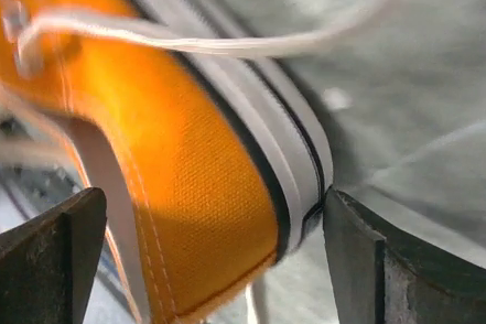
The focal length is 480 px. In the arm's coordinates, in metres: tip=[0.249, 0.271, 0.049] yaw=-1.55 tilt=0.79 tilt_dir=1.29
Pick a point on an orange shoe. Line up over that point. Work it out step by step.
Orange shoe: at (186, 129)
Where the gripper would land: (214, 197)
Error right in the picture ~ -0.010 m
Error up in the picture ~ 0.022 m
Picture right, in the arm's axes = (cos(yaw), sin(yaw)) = (cos(-1.55), sin(-1.55)) = (0.021, -1.000)
Picture up, in the arm's axes = (-sin(yaw), cos(yaw)) = (1.000, 0.021)
Move = error right * picture right + error up * picture up = -0.010 * (0.021, -1.000) + 0.022 * (1.000, 0.021) = (0.022, 0.010) m
New position = tip + move = (0.249, 0.271) + (0.022, 0.010) = (0.271, 0.281) m
Distance to move = sqrt(0.022**2 + 0.010**2) = 0.024 m
Lined up to begin with (within 0.02 m)? 0.024 >= 0.02, so no
